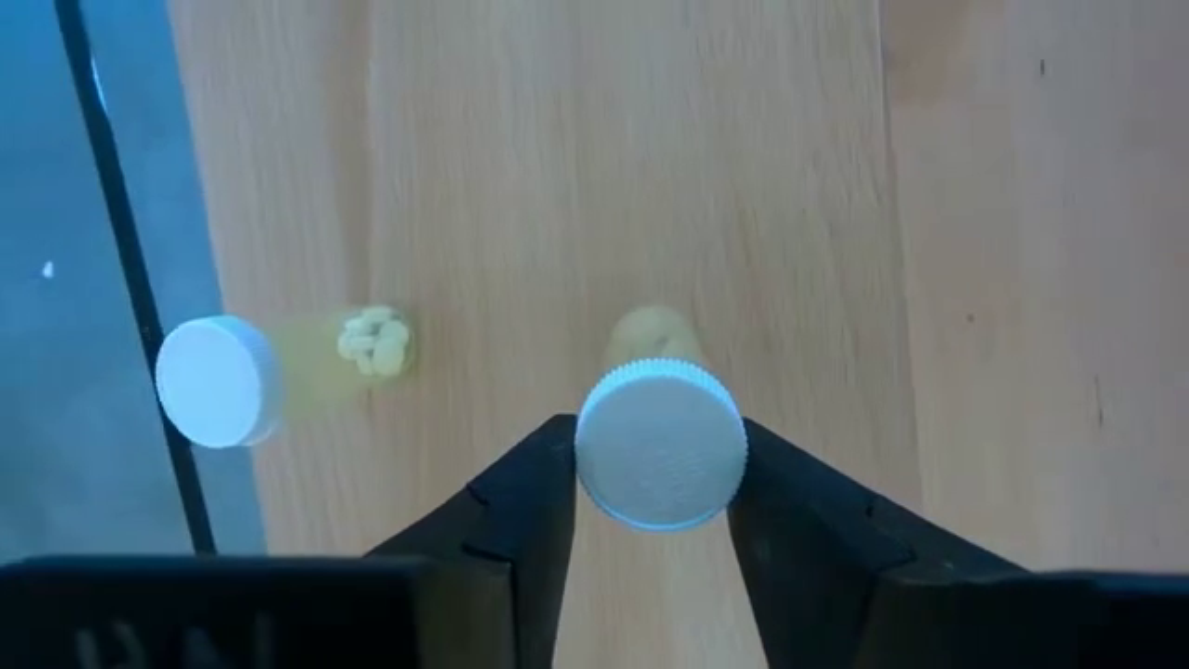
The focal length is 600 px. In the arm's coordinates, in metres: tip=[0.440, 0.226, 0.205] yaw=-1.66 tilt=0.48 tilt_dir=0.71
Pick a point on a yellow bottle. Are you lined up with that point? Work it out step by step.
Yellow bottle: pixel (658, 443)
Where the gripper would land: (654, 446)
Offset right in the image ≈ 0.006 m
Offset up in the image ≈ 0.005 m
Image right, in the arm's axes = (cos(yaw), sin(yaw)) = (cos(-1.66), sin(-1.66)) = (-0.089, -0.996)
Image up, in the arm's axes = (-sin(yaw), cos(yaw)) = (0.996, -0.089)
Move = offset right × image right + offset up × image up = 0.006 × (-0.089, -0.996) + 0.005 × (0.996, -0.089) = (0.004, -0.006) m
Target = tip + move = (0.440, 0.226) + (0.004, -0.006) = (0.444, 0.220) m
Distance to move = √(0.004² + (-0.006)²) = 0.007 m
Lined up (within 0.02 m)? 0.007 < 0.02, so yes
